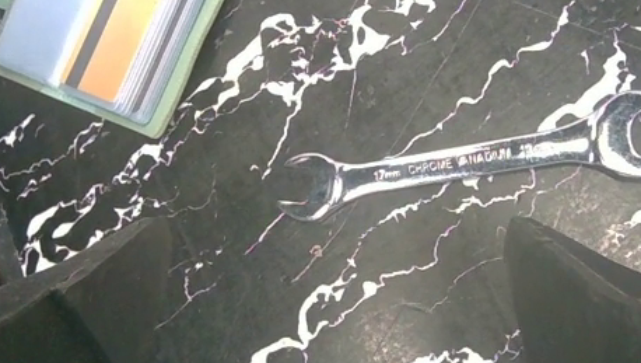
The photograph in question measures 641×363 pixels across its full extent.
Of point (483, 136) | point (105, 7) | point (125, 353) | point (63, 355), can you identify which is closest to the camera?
point (63, 355)

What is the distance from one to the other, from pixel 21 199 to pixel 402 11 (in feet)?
0.834

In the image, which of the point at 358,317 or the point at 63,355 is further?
the point at 358,317

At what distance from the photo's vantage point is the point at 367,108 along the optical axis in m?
0.300

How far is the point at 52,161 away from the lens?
1.222ft

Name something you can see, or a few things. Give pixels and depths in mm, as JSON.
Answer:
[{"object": "wrench", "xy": [479, 153], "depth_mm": 273}]

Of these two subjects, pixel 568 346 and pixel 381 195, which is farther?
pixel 381 195

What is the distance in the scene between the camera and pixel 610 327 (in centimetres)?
9.0

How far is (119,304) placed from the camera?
122 mm

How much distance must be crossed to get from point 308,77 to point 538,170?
12.5 centimetres

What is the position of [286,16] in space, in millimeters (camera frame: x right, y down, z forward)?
(-18, -90, 328)

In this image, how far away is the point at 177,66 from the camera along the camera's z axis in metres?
0.335

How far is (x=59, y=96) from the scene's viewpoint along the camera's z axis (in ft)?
1.225

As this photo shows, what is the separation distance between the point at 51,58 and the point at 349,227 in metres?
0.219

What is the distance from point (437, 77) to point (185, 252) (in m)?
0.158

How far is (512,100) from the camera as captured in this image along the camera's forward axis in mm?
274

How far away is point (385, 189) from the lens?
0.943 ft

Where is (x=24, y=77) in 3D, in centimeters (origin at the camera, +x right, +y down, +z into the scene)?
(-18.5, -6.5, 38.2)
